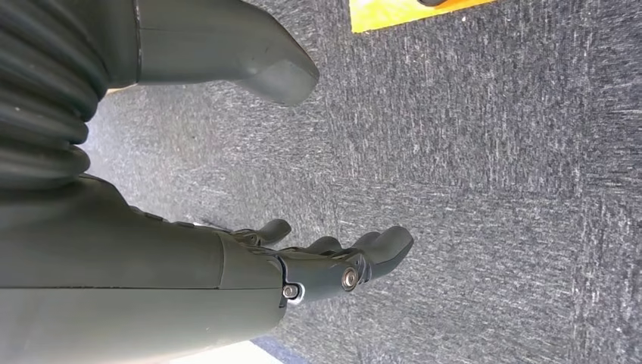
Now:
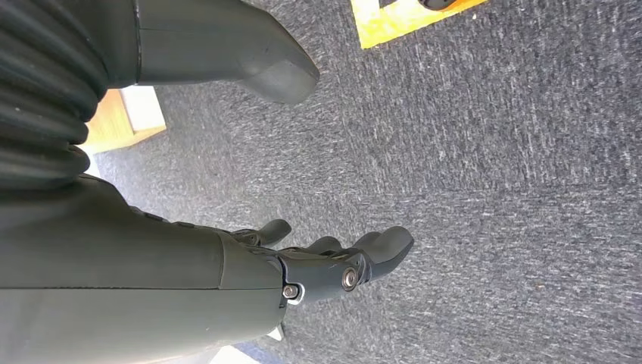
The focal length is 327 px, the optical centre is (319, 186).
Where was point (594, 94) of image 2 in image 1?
[559, 112]
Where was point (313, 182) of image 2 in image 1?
[290, 157]
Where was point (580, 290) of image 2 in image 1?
[519, 285]
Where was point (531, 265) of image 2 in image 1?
[481, 259]
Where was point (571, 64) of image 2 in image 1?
[543, 80]
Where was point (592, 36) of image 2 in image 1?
[566, 57]
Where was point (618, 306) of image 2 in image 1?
[547, 302]
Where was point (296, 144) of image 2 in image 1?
[277, 118]
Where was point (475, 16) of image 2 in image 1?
[464, 18]
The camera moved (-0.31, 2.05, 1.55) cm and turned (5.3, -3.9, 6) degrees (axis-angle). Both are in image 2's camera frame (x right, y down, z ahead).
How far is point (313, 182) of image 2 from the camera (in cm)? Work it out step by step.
Match in image 1: (290, 157)
Lens distortion: small
Without the rotation = (290, 157) rotated by (-5.3, 3.9, -6) degrees = (311, 189)
Disparity in y = 189 − 182 = 7 px, too small to triangulate
Depth by eye ≈ 80.5 cm
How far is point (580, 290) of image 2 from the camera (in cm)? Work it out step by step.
Match in image 1: (519, 285)
Lens distortion: small
Without the rotation = (519, 285) rotated by (-5.3, 3.9, -6) degrees = (570, 300)
Disparity in x = 570 − 580 = -10 px
Pixels from centre = 570 − 319 = 251 px
Depth = (focal length × move right − pixels from centre × move ahead) / disparity = (327 × (-0.31) − 251 × 1.55) / (-10) = (-101.37 − 389.05) / (-10) = -490.42 / (-10) = 49.0 cm
